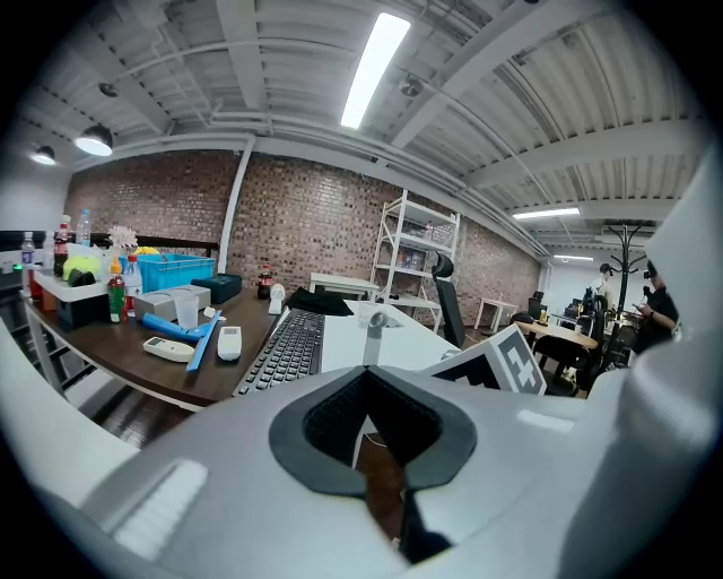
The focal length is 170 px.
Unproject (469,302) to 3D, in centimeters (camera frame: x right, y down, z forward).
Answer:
(236.9, 37.8, 341.9)

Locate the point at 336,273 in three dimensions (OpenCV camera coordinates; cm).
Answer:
(-37.6, -17.7, 240.5)

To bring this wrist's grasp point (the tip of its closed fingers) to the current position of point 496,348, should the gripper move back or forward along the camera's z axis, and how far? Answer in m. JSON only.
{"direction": "back", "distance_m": 0.025}

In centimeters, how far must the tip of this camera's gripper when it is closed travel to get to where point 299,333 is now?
36.8

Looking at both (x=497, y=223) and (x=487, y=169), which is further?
(x=497, y=223)

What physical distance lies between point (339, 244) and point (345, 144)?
1.40 meters

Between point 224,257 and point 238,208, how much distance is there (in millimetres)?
684

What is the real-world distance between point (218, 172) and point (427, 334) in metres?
3.04

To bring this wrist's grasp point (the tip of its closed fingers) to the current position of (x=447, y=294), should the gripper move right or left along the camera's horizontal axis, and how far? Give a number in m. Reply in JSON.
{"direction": "right", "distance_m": 0.537}

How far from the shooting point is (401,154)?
192.2cm

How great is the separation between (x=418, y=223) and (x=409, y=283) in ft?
3.34

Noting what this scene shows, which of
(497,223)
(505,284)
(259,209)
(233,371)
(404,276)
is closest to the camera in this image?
(233,371)

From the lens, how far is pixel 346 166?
86.55 inches

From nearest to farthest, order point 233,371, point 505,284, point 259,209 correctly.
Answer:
point 233,371 → point 259,209 → point 505,284

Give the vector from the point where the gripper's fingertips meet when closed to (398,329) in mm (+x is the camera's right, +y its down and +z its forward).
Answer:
(134, 122, 548)

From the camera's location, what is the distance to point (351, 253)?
244.6 cm

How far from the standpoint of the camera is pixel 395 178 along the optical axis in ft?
8.06

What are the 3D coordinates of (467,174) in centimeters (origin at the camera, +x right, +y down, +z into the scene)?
(189.1, -200.5, 248.4)

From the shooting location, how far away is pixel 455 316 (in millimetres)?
1040

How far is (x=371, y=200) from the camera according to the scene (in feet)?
7.93

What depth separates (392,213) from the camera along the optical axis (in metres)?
2.44

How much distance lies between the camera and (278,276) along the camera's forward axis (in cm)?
214.8

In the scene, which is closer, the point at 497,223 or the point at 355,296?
the point at 355,296

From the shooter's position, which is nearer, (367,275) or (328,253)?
(328,253)

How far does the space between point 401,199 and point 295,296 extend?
1.82m

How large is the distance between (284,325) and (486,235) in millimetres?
4396

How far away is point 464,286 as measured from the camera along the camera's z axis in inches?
129.99
